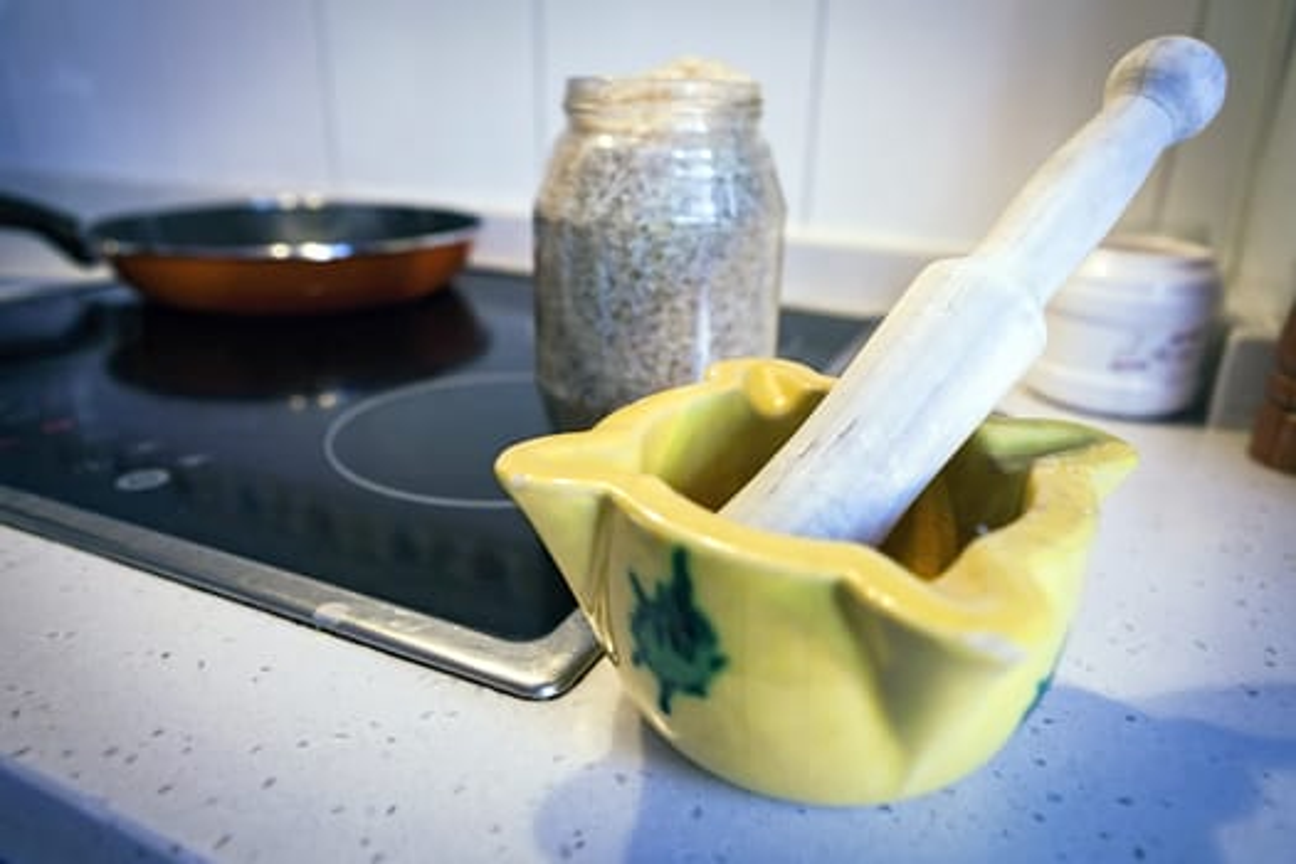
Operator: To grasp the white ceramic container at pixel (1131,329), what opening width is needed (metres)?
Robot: 0.090
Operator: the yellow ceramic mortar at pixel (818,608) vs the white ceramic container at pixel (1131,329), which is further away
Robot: white ceramic container
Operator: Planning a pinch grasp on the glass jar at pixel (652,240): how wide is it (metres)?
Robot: 0.092
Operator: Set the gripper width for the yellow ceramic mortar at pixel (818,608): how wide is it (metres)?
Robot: 0.129
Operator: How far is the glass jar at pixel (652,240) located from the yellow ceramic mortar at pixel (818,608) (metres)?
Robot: 0.208
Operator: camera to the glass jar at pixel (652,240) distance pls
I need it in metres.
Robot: 0.439
